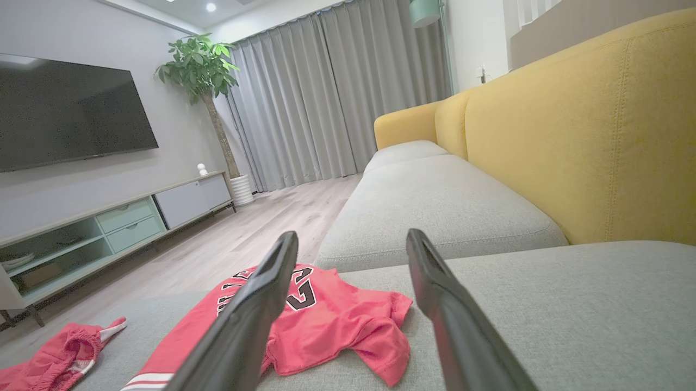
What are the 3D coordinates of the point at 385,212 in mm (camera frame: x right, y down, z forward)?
(100, -14, 730)

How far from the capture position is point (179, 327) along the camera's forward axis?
322 mm

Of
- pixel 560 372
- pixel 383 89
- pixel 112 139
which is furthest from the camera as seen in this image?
pixel 383 89

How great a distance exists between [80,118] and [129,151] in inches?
15.69

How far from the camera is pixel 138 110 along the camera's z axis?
2.347 metres

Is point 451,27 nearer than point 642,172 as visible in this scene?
No

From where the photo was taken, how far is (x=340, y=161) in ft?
12.177

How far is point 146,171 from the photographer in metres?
2.443

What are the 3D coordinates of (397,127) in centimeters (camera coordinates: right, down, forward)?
(47.6, -88.0, 261.3)

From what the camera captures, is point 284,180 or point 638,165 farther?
point 284,180

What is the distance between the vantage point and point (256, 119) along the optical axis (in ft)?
12.239

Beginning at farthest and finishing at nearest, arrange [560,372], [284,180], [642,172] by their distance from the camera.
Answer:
[284,180], [642,172], [560,372]

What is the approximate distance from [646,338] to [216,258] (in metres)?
1.924

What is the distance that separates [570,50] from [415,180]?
534 mm

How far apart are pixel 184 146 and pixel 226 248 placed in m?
1.664

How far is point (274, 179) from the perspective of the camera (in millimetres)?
3964

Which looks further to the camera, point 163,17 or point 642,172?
point 163,17

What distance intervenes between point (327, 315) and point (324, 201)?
2.263 m

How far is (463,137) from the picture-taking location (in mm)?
1495

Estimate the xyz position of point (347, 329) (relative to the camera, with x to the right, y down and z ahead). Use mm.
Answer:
(-1, 114, 270)

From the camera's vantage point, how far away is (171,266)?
1818mm

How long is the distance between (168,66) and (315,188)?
6.507ft

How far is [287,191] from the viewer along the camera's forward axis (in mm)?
3553
